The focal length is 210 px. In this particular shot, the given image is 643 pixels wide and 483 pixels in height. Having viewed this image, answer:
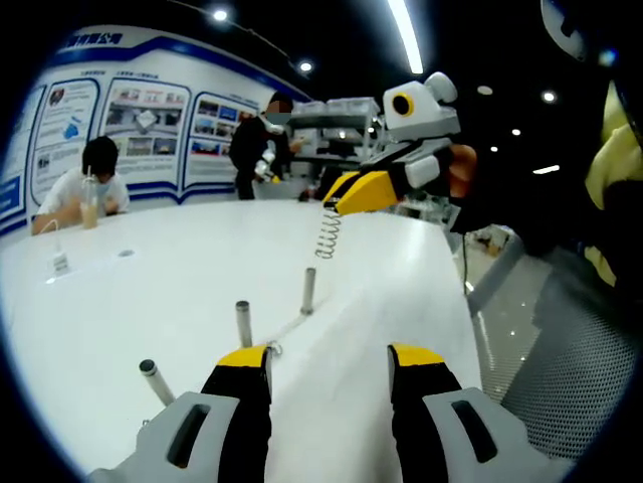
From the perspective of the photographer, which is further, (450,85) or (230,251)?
(230,251)

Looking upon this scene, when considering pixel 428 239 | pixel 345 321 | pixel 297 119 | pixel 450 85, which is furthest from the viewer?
pixel 297 119

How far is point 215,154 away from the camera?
2074 millimetres

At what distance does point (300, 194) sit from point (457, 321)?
1512 mm

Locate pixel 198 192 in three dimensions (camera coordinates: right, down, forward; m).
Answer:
(-1.439, -0.615, 2.046)

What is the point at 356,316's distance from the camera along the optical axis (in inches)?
10.22

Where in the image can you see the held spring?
(328, 232)

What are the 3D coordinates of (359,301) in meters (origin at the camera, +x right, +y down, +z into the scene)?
(0.048, 0.078, 0.296)

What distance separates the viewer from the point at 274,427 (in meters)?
0.107

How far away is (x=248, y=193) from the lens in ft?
4.585

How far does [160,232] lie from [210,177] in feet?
6.680

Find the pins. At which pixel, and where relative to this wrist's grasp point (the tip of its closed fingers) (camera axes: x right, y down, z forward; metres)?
(242, 322), offset (-0.070, 0.002, 0.039)

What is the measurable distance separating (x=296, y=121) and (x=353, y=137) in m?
0.942

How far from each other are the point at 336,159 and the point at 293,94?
157.3cm

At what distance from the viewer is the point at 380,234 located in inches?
29.52

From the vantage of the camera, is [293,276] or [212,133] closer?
[293,276]

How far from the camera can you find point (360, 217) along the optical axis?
1.066 meters

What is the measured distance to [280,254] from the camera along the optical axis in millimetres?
441

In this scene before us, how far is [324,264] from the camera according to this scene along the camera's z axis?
1.373 feet
